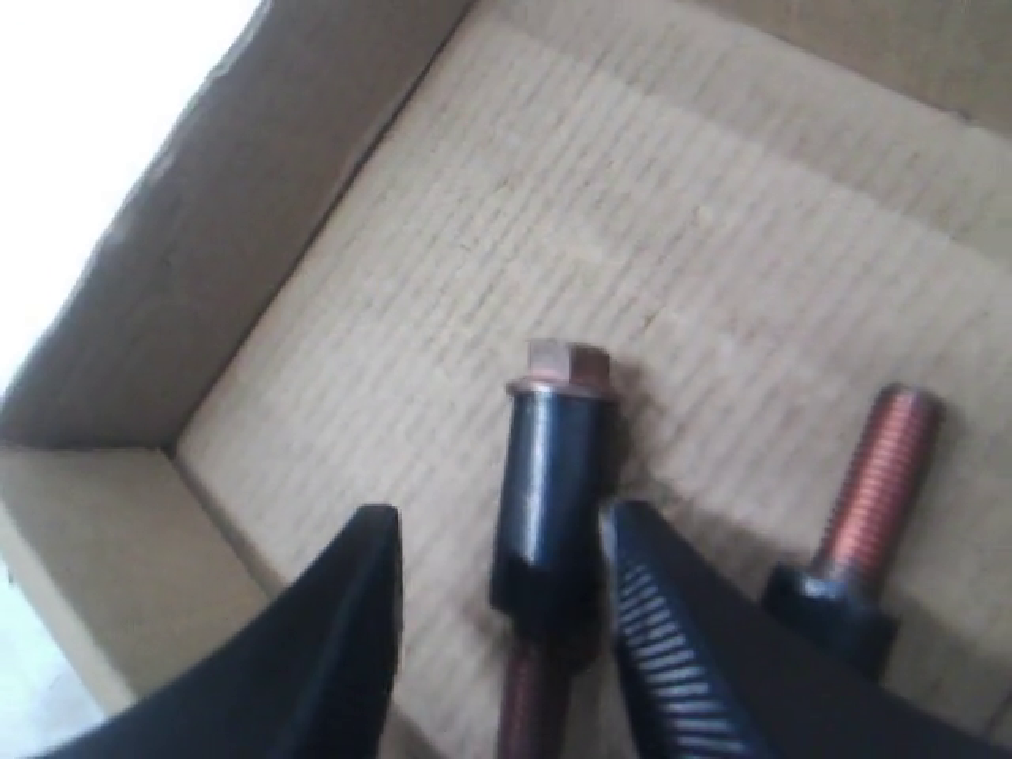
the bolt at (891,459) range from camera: 11.2 cm.
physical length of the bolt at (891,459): 3.0 cm.
